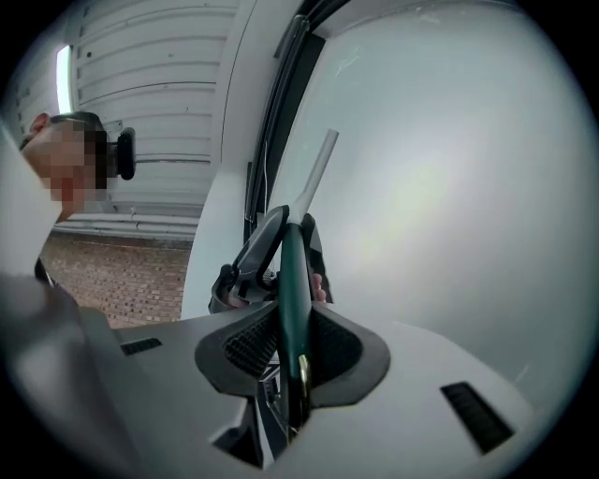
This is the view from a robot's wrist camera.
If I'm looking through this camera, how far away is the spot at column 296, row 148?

41.6 cm, roughly.

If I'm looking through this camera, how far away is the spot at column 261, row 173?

52.0 cm, roughly.

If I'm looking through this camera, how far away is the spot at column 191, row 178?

138.4 cm, roughly.

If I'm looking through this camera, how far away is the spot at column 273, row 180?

60.1 cm, roughly.

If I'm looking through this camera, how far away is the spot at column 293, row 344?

7.5 cm, roughly.

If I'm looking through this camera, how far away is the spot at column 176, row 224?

139.7 cm, roughly.

